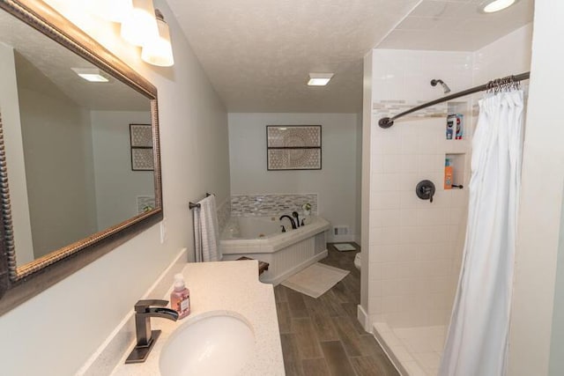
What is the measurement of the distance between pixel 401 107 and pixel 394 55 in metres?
0.40

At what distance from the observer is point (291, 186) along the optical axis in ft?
14.1

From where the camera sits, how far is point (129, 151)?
2.98ft

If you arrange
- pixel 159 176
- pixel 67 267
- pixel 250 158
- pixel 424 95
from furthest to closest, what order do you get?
pixel 250 158 > pixel 424 95 > pixel 159 176 > pixel 67 267

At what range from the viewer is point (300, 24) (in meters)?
1.54

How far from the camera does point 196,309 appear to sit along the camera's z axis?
3.48ft

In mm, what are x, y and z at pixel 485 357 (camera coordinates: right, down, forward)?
(941, 788, 1122)

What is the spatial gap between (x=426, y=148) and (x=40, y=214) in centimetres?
227

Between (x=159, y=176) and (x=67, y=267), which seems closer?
(x=67, y=267)

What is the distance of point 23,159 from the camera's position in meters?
0.50

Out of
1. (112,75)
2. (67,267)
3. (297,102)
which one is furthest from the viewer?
(297,102)

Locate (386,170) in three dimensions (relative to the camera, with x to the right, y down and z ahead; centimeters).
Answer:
(85, -14, 196)

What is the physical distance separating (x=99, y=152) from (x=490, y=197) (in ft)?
5.12

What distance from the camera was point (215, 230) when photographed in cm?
209

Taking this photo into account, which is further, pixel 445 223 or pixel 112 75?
pixel 445 223

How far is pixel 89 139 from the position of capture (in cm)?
73

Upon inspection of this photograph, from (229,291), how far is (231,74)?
201 centimetres

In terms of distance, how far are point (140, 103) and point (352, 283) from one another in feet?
9.67

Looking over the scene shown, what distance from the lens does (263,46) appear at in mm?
1814

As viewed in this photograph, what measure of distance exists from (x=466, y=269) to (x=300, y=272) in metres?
2.43

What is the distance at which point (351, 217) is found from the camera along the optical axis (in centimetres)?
449

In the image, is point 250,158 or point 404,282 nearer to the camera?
point 404,282

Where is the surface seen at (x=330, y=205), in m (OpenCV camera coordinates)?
(0.87, 0.32, 4.41)
